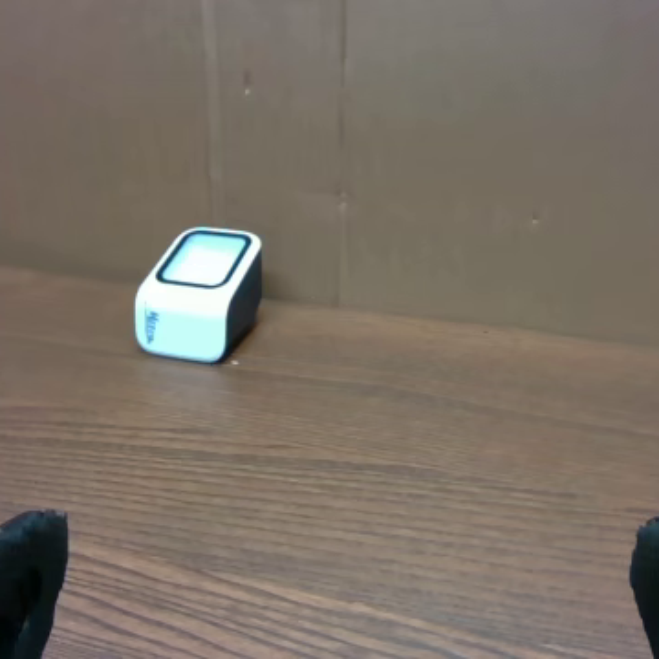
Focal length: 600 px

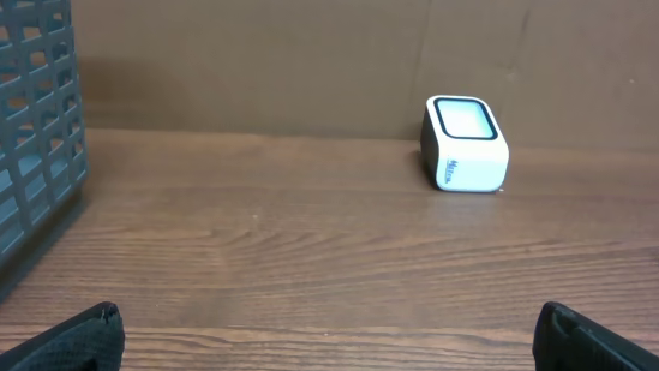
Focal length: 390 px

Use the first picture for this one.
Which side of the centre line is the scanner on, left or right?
left
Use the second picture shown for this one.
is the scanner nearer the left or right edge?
right
